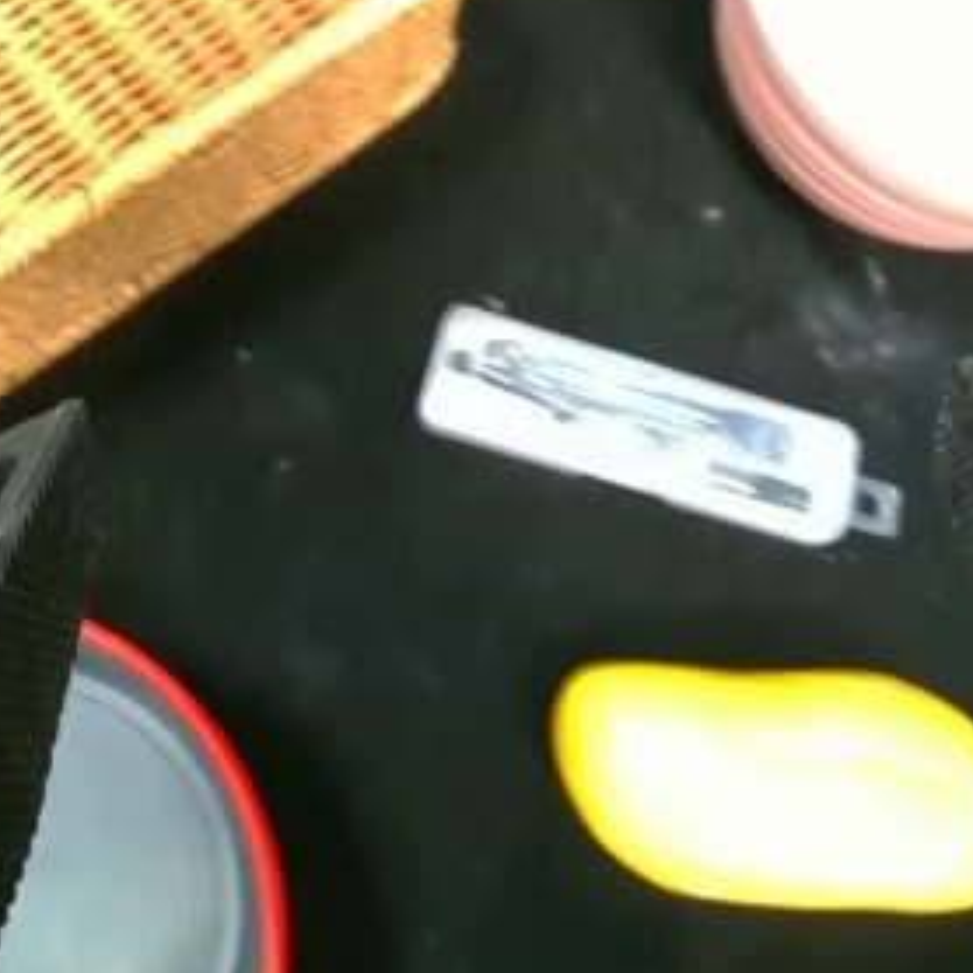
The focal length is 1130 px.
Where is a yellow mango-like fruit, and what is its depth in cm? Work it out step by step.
Position in the image: (778, 785)
Endpoints: (783, 904), (794, 673)
Span in pixels = √((794 − 783)² + (904 − 673)²) = 231 px
Actual span ≈ 5.5 cm
Depth = focal length × actual span ÷ span in pixels = 1130 × 5.5 ÷ 231 = 26.9 cm
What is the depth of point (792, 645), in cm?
32.2
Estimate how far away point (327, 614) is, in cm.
30.5
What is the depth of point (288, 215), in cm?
33.2
